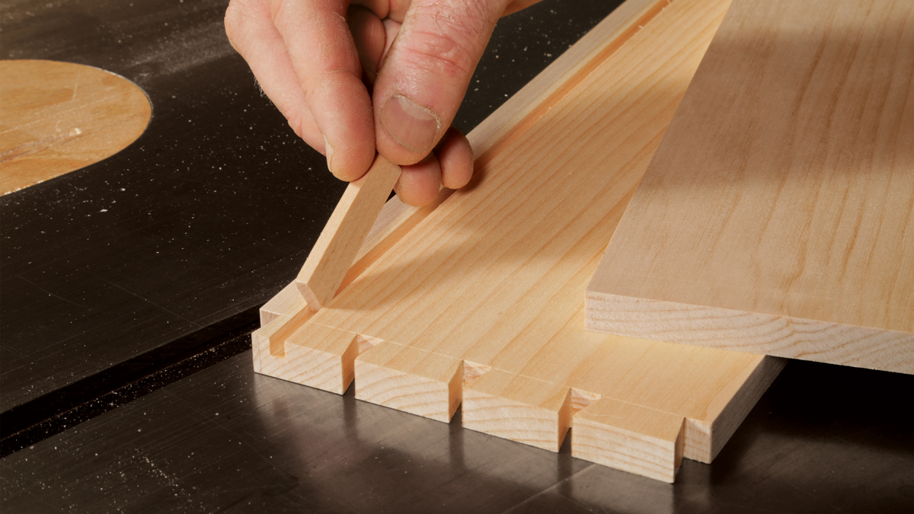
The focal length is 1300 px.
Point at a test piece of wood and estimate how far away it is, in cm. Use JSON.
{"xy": [344, 232], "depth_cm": 36.3}
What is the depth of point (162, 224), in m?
0.433
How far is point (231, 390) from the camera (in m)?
0.354
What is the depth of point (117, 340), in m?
0.373
